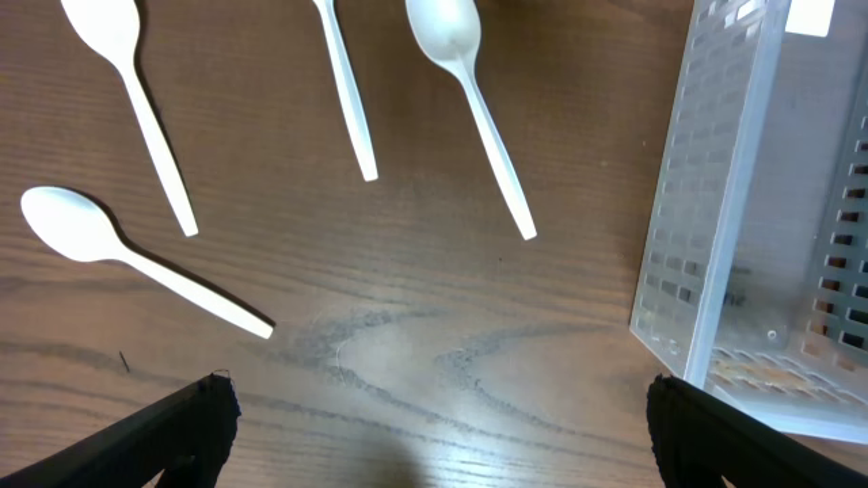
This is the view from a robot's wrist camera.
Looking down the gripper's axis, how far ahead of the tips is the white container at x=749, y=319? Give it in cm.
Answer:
15.5
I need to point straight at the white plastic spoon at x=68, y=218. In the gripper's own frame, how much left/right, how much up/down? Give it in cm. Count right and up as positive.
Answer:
(-22.2, -2.9)
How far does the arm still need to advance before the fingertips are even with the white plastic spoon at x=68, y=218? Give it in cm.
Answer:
17.1
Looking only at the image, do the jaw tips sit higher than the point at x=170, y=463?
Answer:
yes
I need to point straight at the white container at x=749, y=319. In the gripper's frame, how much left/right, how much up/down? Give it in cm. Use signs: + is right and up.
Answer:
(19.6, -9.0)
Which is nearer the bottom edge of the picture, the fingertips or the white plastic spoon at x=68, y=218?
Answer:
the fingertips
